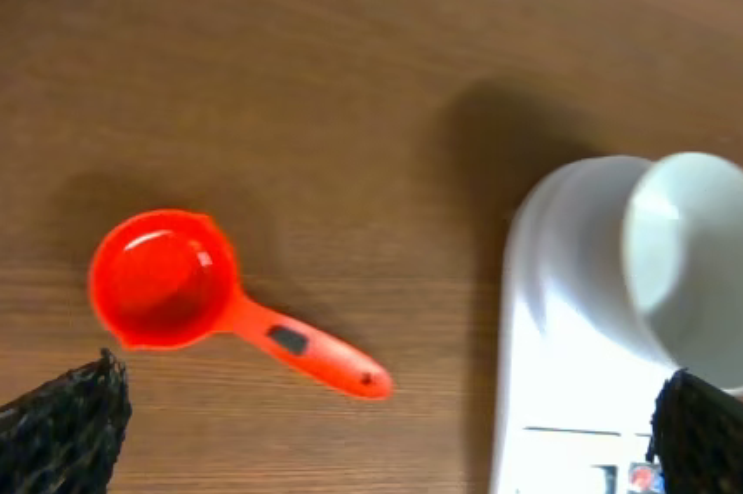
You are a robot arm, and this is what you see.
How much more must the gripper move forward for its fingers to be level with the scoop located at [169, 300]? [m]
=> 0.143 metres
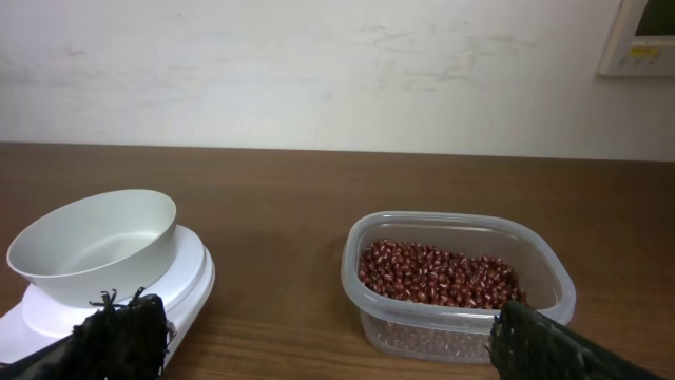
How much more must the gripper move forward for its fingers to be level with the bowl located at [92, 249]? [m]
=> 0.197 metres
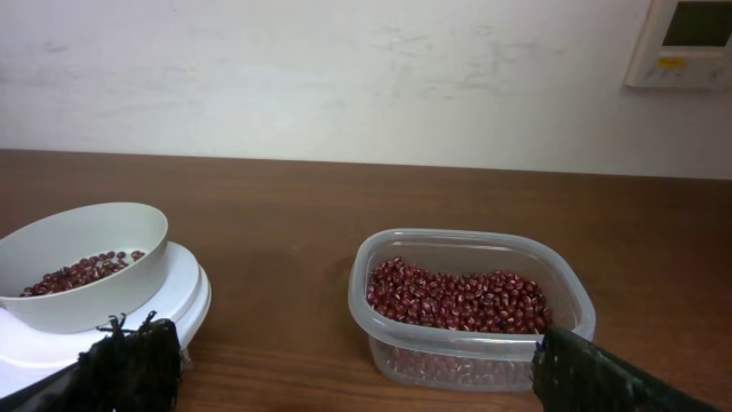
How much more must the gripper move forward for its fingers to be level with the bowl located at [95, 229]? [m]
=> 0.213 metres
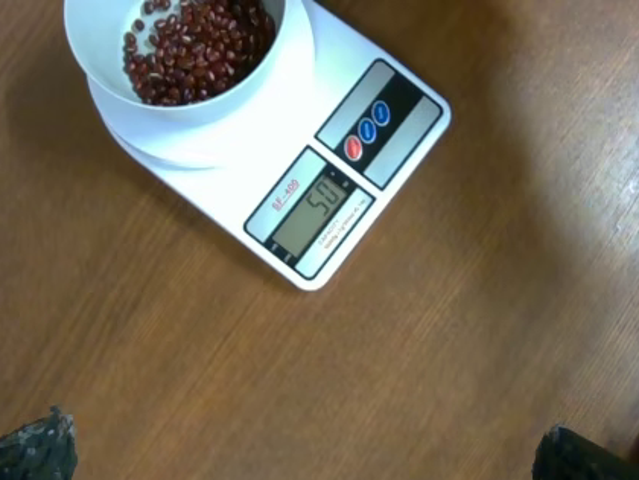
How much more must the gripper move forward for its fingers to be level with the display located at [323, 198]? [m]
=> 0.231 metres
